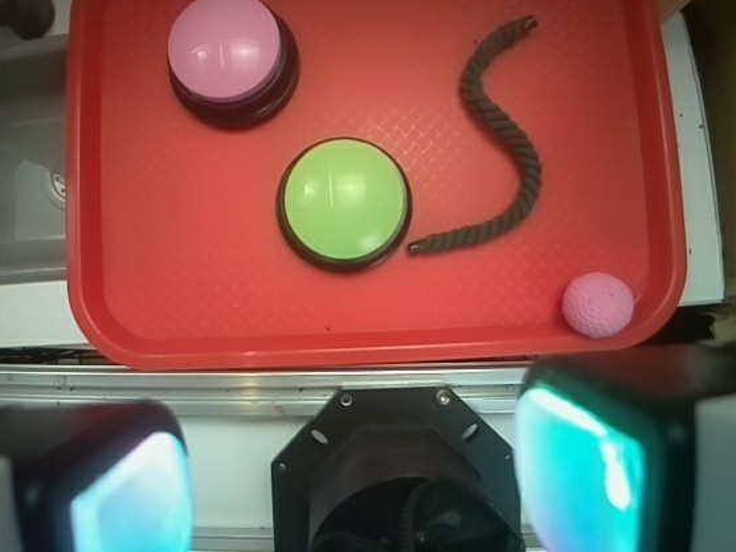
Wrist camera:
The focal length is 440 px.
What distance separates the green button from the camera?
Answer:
I'd estimate 0.262 metres.
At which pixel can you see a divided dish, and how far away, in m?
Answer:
I don't see a divided dish.
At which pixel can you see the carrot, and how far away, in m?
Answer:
I can't see the carrot here.
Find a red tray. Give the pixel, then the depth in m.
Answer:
(219, 318), 0.292 metres
